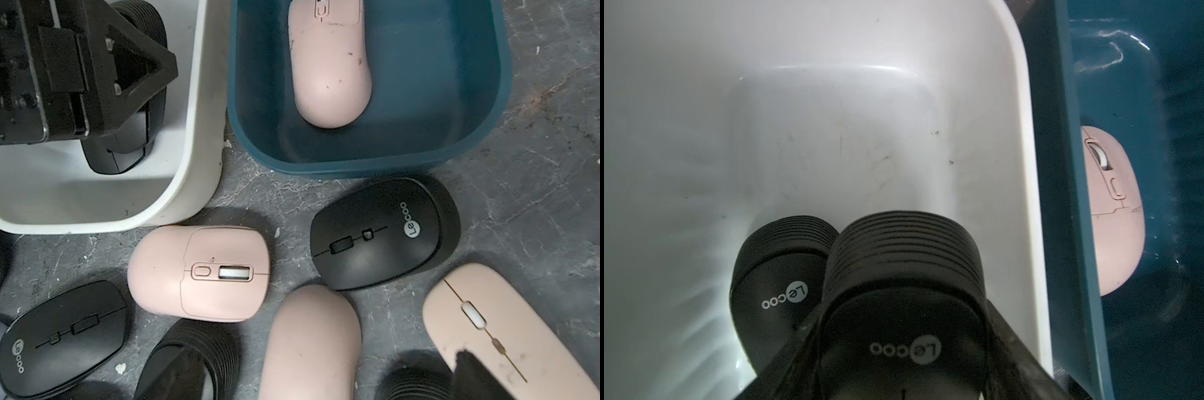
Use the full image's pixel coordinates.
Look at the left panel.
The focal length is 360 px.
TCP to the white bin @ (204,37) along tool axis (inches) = 7.4
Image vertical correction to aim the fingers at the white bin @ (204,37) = up
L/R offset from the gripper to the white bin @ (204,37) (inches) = left 3.4
